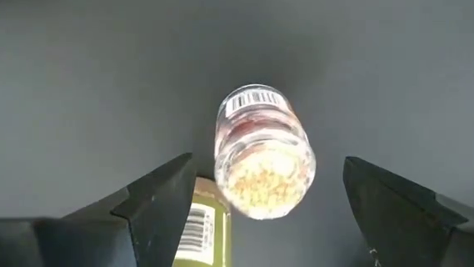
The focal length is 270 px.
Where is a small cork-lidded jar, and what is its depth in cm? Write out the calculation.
Pixel: (262, 163)
Edge pixels: (214, 152), (313, 152)
Span in pixels = 313 - 214 = 99 px
Real span ≈ 3.9 cm
Distance from the camera = focal length * real span / span in pixels = 270 * 3.9 / 99 = 10.6 cm
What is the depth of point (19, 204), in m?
0.167
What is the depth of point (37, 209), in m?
0.169
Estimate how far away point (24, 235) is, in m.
0.034
